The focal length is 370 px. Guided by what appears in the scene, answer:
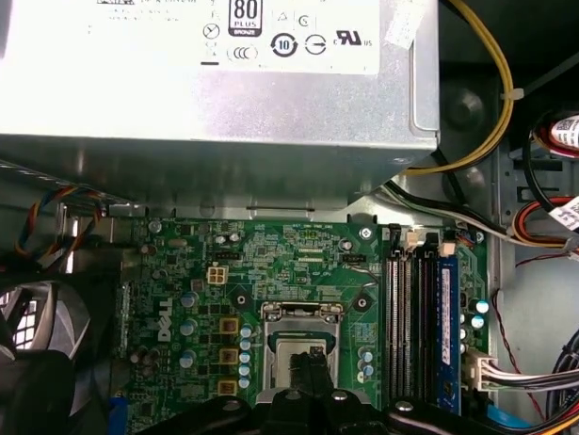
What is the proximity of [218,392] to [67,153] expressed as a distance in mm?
168

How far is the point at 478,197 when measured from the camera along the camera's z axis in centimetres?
25.3

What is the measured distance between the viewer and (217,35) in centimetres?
9.8

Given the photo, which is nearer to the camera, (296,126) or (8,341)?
(296,126)

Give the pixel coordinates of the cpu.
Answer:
(290, 355)

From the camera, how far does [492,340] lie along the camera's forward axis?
24.1cm

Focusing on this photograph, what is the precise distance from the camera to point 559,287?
0.823ft

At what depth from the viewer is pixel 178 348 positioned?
9.00 inches

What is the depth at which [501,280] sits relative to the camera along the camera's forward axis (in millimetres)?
243

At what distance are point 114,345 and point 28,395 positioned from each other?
0.362 ft

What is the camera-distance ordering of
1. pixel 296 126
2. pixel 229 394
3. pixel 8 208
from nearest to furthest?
pixel 296 126 < pixel 8 208 < pixel 229 394

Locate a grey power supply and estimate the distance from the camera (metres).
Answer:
(203,85), 0.097 metres

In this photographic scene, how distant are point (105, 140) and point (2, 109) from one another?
1.06 inches

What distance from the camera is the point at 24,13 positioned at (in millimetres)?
97

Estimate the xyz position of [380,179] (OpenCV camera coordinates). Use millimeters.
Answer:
(34, -14, 139)

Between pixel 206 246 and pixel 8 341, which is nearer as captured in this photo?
pixel 8 341

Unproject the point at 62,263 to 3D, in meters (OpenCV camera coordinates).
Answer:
(-0.110, 0.022, 0.178)

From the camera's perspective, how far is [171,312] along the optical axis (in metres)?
0.230

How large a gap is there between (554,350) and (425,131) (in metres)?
0.235
